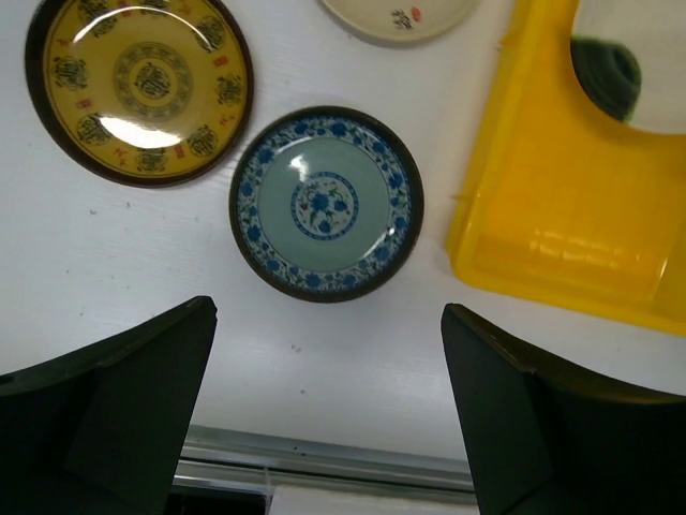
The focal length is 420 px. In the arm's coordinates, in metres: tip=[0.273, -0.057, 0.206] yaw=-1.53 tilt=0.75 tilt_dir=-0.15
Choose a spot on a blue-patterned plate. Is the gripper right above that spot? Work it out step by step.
Blue-patterned plate: pixel (327, 199)
Spot straight below the gripper: (295, 247)
Offset right in the picture ≈ 0.026 m
Offset up in the picture ≈ 0.039 m
Picture right, in the arm's axes = (cos(yaw), sin(yaw)) = (cos(-1.53), sin(-1.53)) = (0.041, -0.999)
Picture up, in the arm's axes = (-sin(yaw), cos(yaw)) = (0.999, 0.041)
Move = offset right × picture right + offset up × picture up = 0.026 × (0.041, -0.999) + 0.039 × (0.999, 0.041) = (0.040, -0.024) m
Goal = tip + move = (0.273, -0.057) + (0.040, -0.024) = (0.313, -0.081) m
Distance to move = √(0.040² + (-0.024)²) = 0.047 m
Lined up (within 0.02 m)? 0.047 ≥ 0.02, so no
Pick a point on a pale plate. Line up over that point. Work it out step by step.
Pale plate: pixel (382, 20)
Spot straight below the gripper: (295, 247)
Offset right in the picture ≈ 0.066 m
Offset up in the picture ≈ 0.172 m
Picture right, in the arm's axes = (cos(yaw), sin(yaw)) = (cos(-1.53), sin(-1.53)) = (0.041, -0.999)
Picture up, in the arm's axes = (-sin(yaw), cos(yaw)) = (0.999, 0.041)
Move = offset right × picture right + offset up × picture up = 0.066 × (0.041, -0.999) + 0.172 × (0.999, 0.041) = (0.175, -0.059) m
Goal = tip + move = (0.273, -0.057) + (0.175, -0.059) = (0.448, -0.116) m
Distance to move = √(0.175² + (-0.059)²) = 0.185 m
Lined up already (within 0.02 m)? 0.185 ≥ 0.02, so no
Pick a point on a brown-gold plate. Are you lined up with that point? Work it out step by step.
Brown-gold plate: pixel (142, 85)
Spot straight below the gripper: (295, 247)
Offset right in the picture ≈ -0.110 m
Offset up in the picture ≈ 0.121 m
Picture right, in the arm's axes = (cos(yaw), sin(yaw)) = (cos(-1.53), sin(-1.53)) = (0.041, -0.999)
Picture up, in the arm's axes = (-sin(yaw), cos(yaw)) = (0.999, 0.041)
Move = offset right × picture right + offset up × picture up = -0.110 × (0.041, -0.999) + 0.121 × (0.999, 0.041) = (0.116, 0.115) m
Goal = tip + move = (0.273, -0.057) + (0.116, 0.115) = (0.389, 0.058) m
Distance to move = √(0.116² + 0.115²) = 0.163 m
Lined up (within 0.02 m)? 0.163 ≥ 0.02, so no
